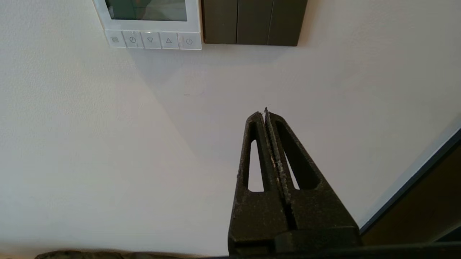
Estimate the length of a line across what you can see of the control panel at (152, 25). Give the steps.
Real size ~ 8.4 cm
Opposite edges: (102, 25), (201, 25)
Size in the image = 201 - 102 = 99 px
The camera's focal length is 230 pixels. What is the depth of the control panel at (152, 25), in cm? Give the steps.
Depth = focal length * real size / size in the image = 230 * 8.4 / 99 = 19.5 cm
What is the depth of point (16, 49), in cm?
24.1
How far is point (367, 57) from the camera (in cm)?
24.8
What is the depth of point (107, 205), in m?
0.456
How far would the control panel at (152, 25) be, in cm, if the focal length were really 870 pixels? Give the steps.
Depth = focal length * real size / size in the image = 870 * 8.4 / 99 = 73.8 cm
